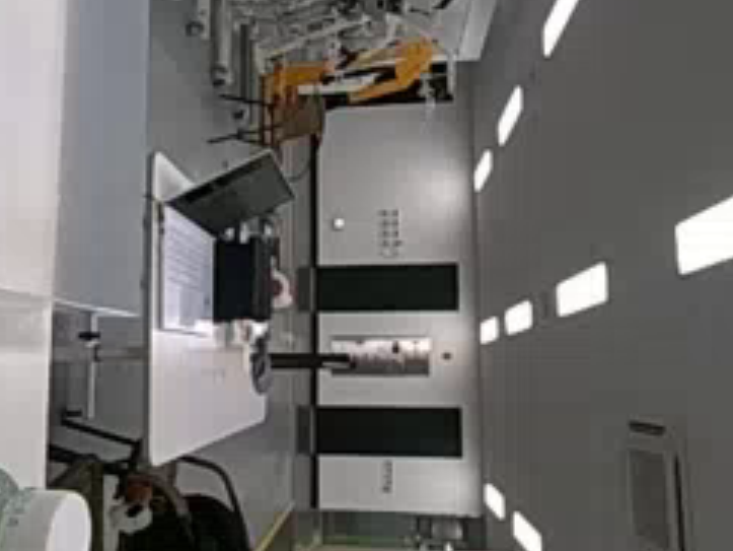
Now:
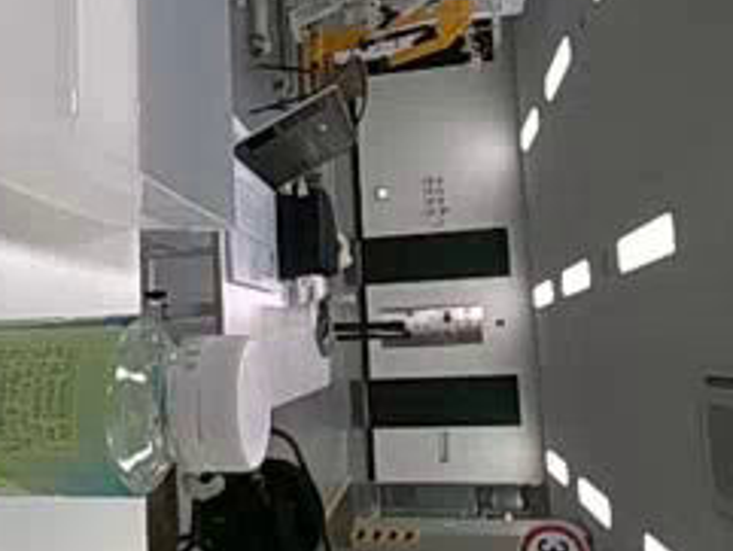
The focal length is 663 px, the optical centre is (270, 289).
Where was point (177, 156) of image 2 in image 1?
[91, 245]
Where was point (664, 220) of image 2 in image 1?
[599, 270]
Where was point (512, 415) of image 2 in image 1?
[454, 447]
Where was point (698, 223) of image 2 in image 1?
[628, 276]
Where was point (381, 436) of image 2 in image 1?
[326, 463]
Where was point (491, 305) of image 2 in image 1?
[438, 339]
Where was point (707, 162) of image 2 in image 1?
[638, 219]
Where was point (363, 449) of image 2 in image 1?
[307, 475]
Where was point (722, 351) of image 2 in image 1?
[645, 398]
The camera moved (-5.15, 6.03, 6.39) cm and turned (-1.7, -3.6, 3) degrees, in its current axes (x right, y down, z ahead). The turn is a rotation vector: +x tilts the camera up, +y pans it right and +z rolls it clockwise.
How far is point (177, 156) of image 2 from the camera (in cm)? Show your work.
Match in image 1: (91, 245)
Lens distortion: small
Without the rotation = (91, 245) rotated by (1.7, 3.6, -3) degrees = (132, 234)
Parallax in y = 234 - 156 = 78 px
Pixels from centre = 234 - 289 = -55 px
Depth = (focal length * move down - pixels from centre * move ahead) / parallax = (663 * 6.03 - (-55) * 6.39) / 78 = (3997.89 - (-351.45)) / 78 = 4349.34 / 78 = 55.8 cm
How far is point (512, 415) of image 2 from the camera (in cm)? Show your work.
Match in image 1: (454, 447)
Lens distortion: small
Without the rotation = (454, 447) rotated by (1.7, 3.6, -3) degrees = (506, 418)
Parallax in x = 506 - 512 = -6 px, too small to triangulate
Depth by eye: about 699.0 cm
